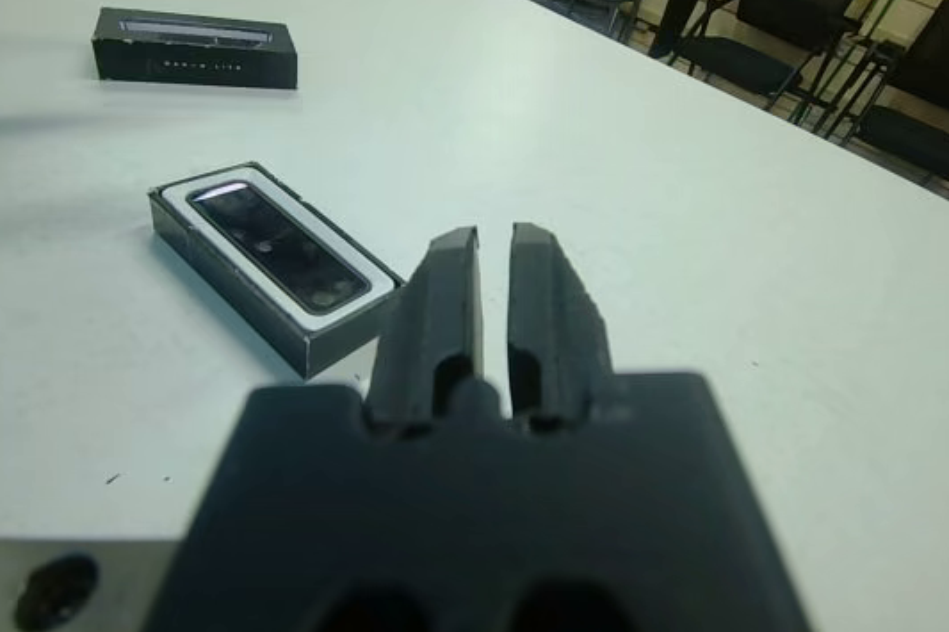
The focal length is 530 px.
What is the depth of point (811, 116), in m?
2.294
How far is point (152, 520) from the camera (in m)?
0.147
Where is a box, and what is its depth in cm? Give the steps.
Location: (301, 282)
Endpoints: (227, 300), (315, 210)
Span in pixels = sqrt((315 - 227)^2 + (300 - 210)^2) = 126 px
Physical span: about 5.2 cm
Depth = focal length * physical span / span in pixels = 530 * 5.2 / 126 = 21.9 cm
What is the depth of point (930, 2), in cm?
208.3
